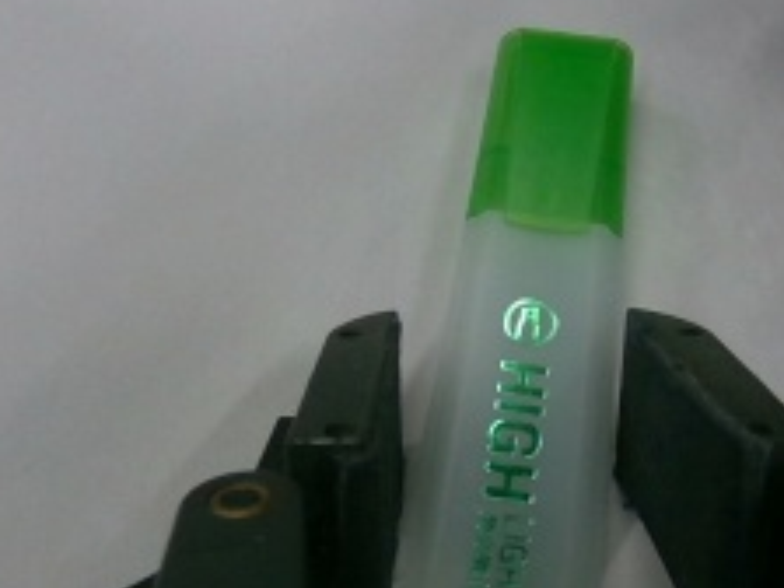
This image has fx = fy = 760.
required jaw opening for the green cap (mm): 23
the green cap depth value (mm): 119
